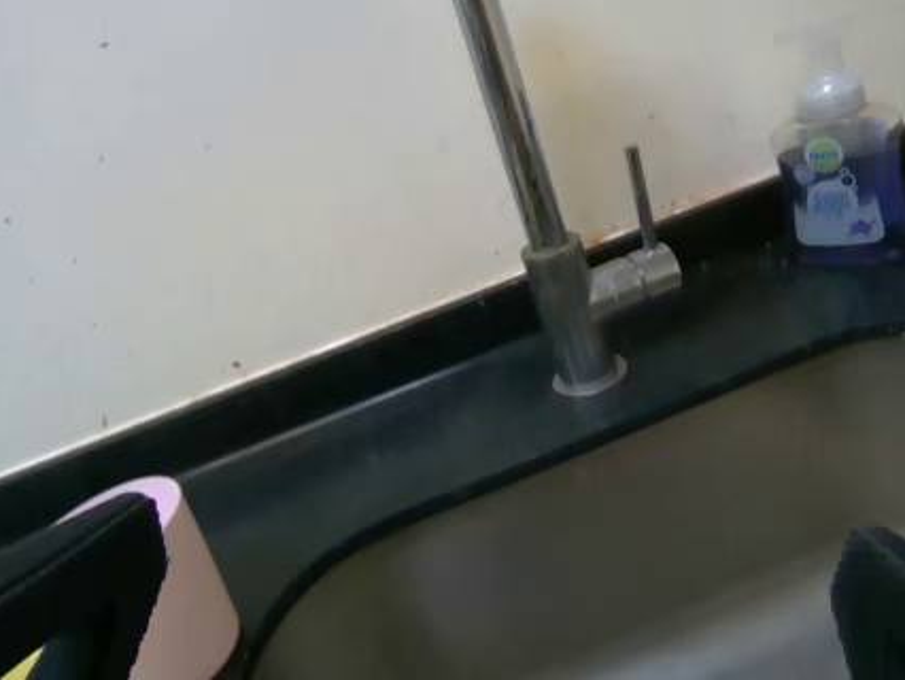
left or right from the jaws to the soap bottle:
right
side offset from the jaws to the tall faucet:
right 5 cm
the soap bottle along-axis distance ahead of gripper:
39 cm
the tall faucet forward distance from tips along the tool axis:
30 cm
